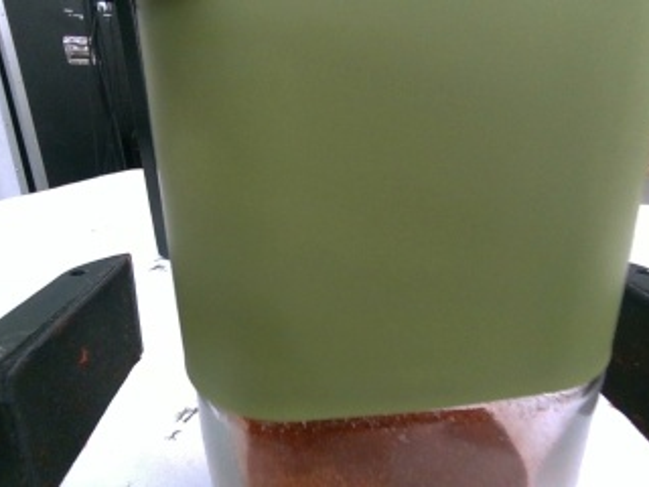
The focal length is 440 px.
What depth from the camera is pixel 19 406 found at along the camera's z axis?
54 millimetres

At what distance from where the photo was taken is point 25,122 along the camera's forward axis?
1614 millimetres

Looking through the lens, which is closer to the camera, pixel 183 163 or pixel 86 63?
pixel 183 163

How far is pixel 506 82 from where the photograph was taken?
41 mm

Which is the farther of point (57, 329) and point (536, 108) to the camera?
point (57, 329)

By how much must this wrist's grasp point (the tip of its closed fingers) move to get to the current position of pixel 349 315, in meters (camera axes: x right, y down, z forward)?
(-0.002, -0.001, -0.066)

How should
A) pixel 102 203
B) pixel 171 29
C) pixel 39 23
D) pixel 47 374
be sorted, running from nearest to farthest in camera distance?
pixel 171 29 < pixel 47 374 < pixel 102 203 < pixel 39 23

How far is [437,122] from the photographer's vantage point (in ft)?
0.136

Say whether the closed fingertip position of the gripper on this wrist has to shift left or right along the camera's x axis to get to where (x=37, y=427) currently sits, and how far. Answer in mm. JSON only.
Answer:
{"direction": "left", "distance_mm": 44}

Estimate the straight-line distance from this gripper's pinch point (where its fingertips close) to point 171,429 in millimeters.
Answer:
89

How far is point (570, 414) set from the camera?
55 millimetres

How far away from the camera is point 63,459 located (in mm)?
64

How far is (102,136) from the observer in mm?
1888

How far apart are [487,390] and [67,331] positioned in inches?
2.36

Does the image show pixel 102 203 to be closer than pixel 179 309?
No

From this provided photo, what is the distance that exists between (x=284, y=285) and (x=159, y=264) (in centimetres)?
26.5

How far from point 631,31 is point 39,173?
201.9cm

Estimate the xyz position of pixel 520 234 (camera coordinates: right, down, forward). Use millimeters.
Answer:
(20, -1, 47)

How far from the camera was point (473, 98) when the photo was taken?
0.041 meters

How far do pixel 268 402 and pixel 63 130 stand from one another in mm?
2048

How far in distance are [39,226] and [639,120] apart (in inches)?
17.03

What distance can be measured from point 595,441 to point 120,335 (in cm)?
14.5

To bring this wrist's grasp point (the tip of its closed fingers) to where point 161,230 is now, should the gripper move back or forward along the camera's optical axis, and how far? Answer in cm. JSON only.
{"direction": "forward", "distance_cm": 17.2}

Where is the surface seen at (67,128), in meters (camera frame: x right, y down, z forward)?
(-1.052, -0.470, 1.757)

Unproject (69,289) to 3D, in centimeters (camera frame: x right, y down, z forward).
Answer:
(-4.4, 0.8, 7.3)

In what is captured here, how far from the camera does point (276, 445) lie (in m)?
0.054

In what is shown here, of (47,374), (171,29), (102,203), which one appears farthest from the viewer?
(102,203)
